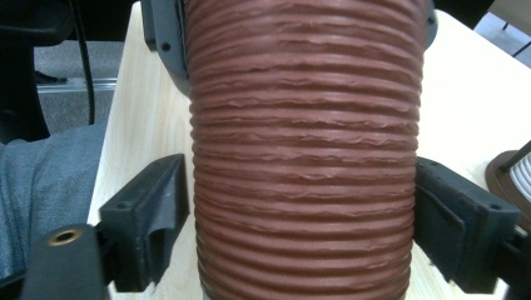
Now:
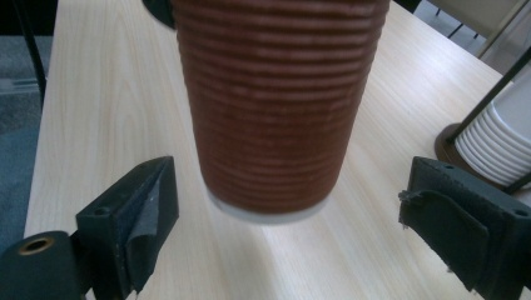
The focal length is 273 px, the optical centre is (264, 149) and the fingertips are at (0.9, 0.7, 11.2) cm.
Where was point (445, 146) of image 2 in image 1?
[497, 174]
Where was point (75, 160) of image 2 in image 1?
[133, 156]
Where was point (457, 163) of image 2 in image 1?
[510, 193]
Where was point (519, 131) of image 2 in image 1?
out of view
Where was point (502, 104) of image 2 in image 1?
out of view
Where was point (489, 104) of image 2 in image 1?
out of view
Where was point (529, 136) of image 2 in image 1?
out of view
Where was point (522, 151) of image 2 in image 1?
out of view
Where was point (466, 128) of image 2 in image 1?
[524, 157]
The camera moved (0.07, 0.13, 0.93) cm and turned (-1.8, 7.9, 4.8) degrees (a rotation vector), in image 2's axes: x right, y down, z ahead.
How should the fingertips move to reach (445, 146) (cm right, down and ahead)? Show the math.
Match in image 1: (497, 174)
Lens distortion: small
With the camera's turn undone = (497, 174) rotated by (1.8, -7.9, -4.8) degrees = (439, 147)
Disparity in x = 439 - 445 = -6 px, too small to triangulate
Depth ≈ 26.6 cm
Right of the camera = (x - centre x) · depth / focal length = (445 - 264) · 26.6 / 273 = 17.6 cm
Down from the camera = (y - centre y) · depth / focal length = (146 - 149) · 26.6 / 273 = -0.3 cm
From the fingertips = (right, down, depth) - fingertips = (17.6, -0.3, 26.6) - (0.9, 0.7, 11.2) = (16.7, -1.0, 15.4) cm
Between the fingers? no
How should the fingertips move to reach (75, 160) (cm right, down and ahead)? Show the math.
Match in image 1: (133, 156)
Lens distortion: small
With the camera's turn undone = (133, 156) rotated by (1.8, -7.9, -4.8) degrees = (84, 161)
Disparity in x = 84 - 75 = 9 px, too small to triangulate
Depth ≈ 20.2 cm
Right of the camera = (x - centre x) · depth / focal length = (75 - 264) · 20.2 / 273 = -14.0 cm
Down from the camera = (y - centre y) · depth / focal length = (160 - 149) · 20.2 / 273 = 0.8 cm
From the fingertips = (right, down, depth) - fingertips = (-14.0, 0.8, 20.2) - (0.9, 0.7, 11.2) = (-14.9, 0.1, 9.0) cm
Between the fingers? no
